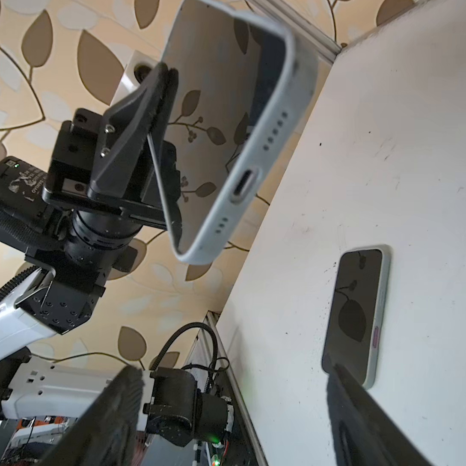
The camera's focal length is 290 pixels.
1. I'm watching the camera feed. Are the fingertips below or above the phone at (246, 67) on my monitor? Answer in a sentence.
In the image, the fingertips are below the phone at (246, 67).
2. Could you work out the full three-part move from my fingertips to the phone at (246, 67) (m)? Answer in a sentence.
Move 0.005 metres to the right, 0.086 metres up and 0.033 metres forward.
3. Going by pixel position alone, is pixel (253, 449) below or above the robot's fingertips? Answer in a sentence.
Pixel (253, 449) appears below the robot's fingertips in the frame.
